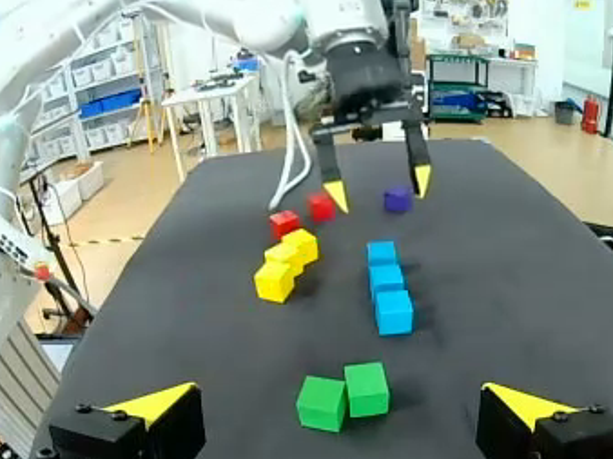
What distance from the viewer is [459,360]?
0.997 feet

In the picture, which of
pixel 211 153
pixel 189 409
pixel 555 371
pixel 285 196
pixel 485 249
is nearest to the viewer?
pixel 189 409

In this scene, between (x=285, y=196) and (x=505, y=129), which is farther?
(x=505, y=129)

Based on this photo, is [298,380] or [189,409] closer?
[189,409]

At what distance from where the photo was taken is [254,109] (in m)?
3.624

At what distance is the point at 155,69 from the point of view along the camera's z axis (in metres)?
4.101

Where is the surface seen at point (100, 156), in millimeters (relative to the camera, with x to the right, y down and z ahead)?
(-2550, -915, 4190)

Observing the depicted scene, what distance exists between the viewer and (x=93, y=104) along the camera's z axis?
4.062 metres

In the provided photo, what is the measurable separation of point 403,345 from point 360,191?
13.52 inches

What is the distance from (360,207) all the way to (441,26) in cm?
440.2

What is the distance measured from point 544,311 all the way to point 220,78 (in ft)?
9.141

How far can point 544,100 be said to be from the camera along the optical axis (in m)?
4.213

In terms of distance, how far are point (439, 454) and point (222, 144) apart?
378.4 centimetres

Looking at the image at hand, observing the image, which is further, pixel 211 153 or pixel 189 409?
pixel 211 153

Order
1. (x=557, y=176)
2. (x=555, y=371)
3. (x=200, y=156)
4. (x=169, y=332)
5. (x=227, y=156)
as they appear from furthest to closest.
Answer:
(x=200, y=156) > (x=557, y=176) > (x=227, y=156) > (x=169, y=332) > (x=555, y=371)

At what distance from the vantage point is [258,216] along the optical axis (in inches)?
23.12

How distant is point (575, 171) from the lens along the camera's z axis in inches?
98.86

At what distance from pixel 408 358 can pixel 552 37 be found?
5.343 m

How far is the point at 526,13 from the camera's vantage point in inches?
145.73

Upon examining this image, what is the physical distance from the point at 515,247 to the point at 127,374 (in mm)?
478

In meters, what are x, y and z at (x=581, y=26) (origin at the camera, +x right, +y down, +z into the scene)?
(3.354, -2.700, 3.428)

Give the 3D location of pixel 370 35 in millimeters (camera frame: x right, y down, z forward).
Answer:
(67, -222, 393)

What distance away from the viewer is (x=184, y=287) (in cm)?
44.8
